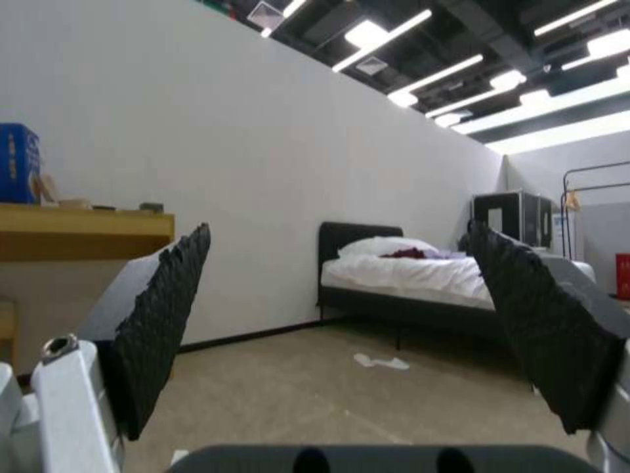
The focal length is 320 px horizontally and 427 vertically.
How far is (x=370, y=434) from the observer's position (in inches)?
54.85

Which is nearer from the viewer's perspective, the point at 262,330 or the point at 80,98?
the point at 80,98

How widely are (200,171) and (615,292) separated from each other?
19.924ft

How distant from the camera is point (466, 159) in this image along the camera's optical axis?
547.9cm

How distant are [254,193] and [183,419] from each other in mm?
1660

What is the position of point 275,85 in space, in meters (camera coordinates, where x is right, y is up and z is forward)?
(-0.376, 1.079, 3.062)

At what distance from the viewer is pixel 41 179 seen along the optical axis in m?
1.731

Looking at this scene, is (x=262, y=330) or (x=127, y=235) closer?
(x=127, y=235)

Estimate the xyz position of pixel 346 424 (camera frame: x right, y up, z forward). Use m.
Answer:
(0.146, -0.653, 1.466)

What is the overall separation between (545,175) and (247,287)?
5607mm

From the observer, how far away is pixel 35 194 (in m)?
1.690

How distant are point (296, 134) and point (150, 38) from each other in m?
1.367

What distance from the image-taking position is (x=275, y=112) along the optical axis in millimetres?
3041

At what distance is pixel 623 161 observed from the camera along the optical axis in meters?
4.807

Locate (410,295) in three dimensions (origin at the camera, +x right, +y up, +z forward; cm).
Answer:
(73.7, -34.5, 246.7)

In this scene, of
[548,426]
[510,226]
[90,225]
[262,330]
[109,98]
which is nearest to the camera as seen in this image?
[548,426]

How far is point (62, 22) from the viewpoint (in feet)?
6.703

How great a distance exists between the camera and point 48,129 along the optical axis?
6.467ft

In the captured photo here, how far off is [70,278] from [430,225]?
4181 millimetres

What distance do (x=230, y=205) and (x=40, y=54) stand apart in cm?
139.1

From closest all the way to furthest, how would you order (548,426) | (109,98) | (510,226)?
(548,426), (109,98), (510,226)

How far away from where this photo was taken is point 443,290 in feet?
7.391

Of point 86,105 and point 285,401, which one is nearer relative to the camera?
point 285,401
